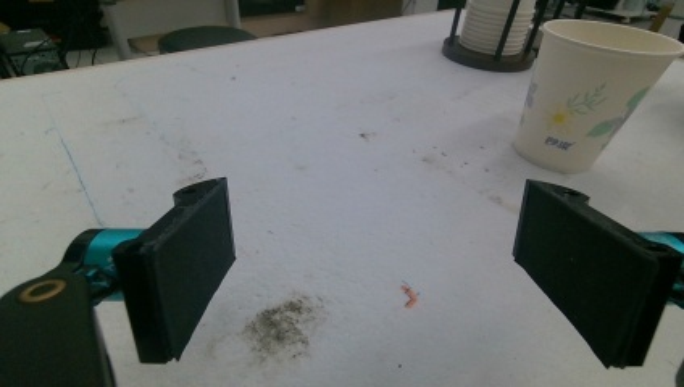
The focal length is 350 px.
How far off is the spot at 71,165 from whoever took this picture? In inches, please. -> Approximately 8.4 in.
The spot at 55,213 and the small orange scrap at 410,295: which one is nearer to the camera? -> Should be the small orange scrap at 410,295.
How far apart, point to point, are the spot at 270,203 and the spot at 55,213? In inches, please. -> Around 4.3 in, point to point.
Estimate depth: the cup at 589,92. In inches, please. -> I'd estimate 7.9 in.
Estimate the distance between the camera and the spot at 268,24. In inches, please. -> The spot at 268,24 sits about 94.4 in away.
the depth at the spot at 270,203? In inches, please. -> It's 7.7 in away.
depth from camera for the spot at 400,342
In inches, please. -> Maybe 5.3 in.
